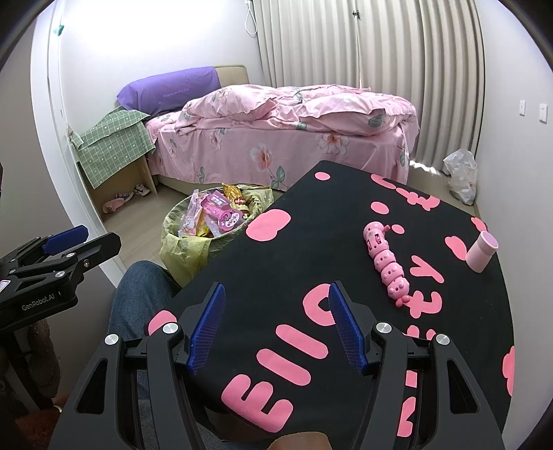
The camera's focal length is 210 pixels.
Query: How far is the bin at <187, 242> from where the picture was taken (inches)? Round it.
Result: About 15 inches
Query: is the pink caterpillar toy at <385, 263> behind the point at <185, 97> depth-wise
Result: Nope
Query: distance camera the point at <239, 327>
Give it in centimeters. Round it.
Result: About 23 centimeters
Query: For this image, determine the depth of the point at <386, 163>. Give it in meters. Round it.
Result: About 0.57 meters
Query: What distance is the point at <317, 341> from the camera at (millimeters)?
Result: About 213 millimeters
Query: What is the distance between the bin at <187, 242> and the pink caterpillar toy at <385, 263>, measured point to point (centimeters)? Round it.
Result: About 33 centimeters
